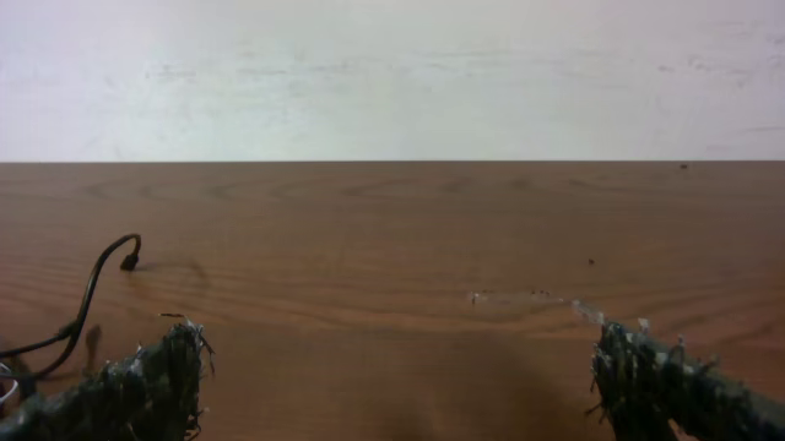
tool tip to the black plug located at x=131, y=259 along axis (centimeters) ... 28.8
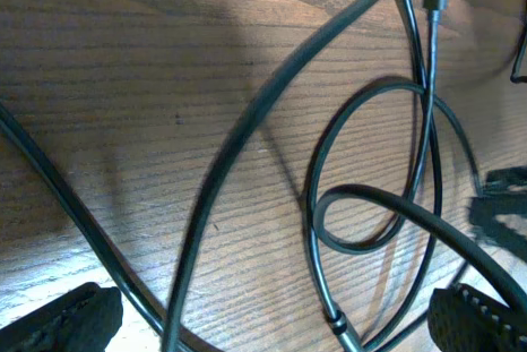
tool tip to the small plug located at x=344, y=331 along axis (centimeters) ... 6.5
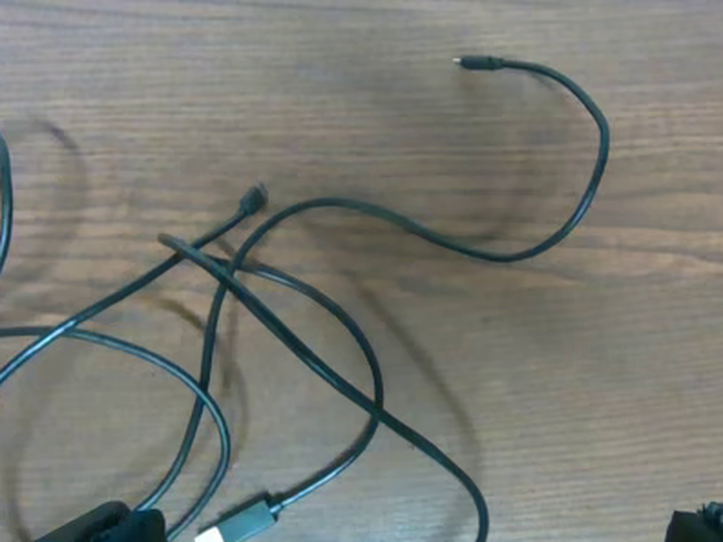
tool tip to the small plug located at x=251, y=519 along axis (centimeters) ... 15.3
